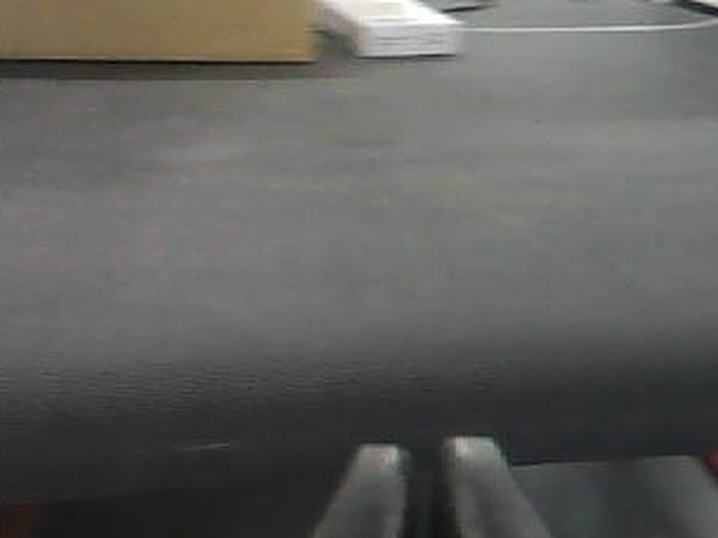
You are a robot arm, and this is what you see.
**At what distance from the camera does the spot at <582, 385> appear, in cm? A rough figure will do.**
Roughly 69cm from the viewpoint.

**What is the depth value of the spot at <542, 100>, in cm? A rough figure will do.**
Roughly 139cm from the viewpoint.

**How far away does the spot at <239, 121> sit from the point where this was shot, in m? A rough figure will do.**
I'd say 1.27m.

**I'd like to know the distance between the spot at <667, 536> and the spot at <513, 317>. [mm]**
885mm

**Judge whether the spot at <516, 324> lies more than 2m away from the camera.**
nope

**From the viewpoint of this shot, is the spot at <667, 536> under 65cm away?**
nope

